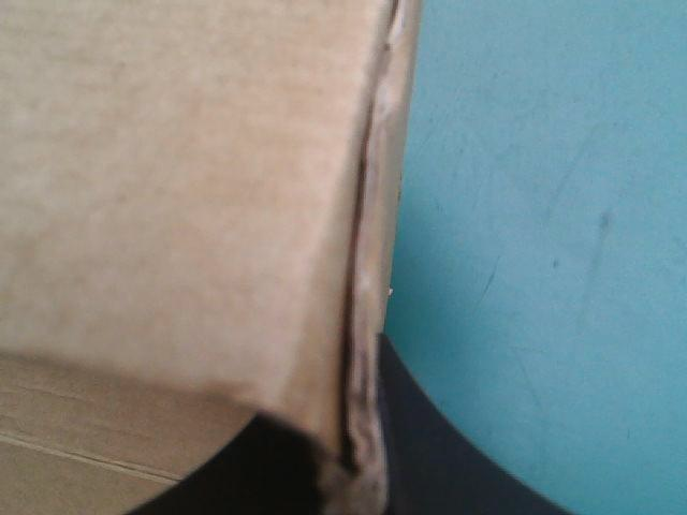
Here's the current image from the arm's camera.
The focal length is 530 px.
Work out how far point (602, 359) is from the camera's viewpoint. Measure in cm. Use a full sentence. The depth of point (602, 359) is 30.2 cm.
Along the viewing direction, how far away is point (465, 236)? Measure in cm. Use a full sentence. From the viewpoint of this photo, point (465, 236) is 31.8 cm away.
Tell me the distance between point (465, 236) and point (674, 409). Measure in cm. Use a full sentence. The estimated distance from point (674, 409) to point (465, 236) is 14.6 cm.
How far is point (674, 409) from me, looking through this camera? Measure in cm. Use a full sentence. The estimated depth of point (674, 409) from the camera is 29.4 cm.
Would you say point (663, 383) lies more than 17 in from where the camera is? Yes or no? no
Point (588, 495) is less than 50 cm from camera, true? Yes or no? yes
